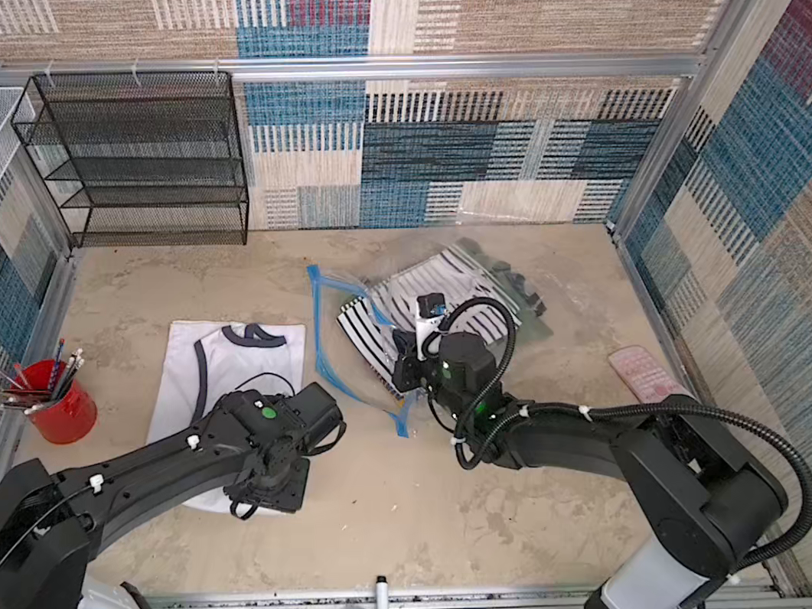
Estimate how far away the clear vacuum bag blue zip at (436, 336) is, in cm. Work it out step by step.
Edge pixels: (322, 357), (550, 316)
Actual span ≈ 43.1 cm
Apparent span = √((550 − 322)² + (357 − 316)²) = 232 px
Focal length ≈ 580 px
Depth = focal length × actual span / apparent span = 580 × 43.1 / 232 = 107.8 cm
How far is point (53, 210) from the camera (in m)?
1.011
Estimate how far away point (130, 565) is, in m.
0.825
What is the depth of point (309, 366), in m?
1.024
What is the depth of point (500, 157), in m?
1.141
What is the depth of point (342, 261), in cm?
120.4
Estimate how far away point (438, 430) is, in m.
0.942
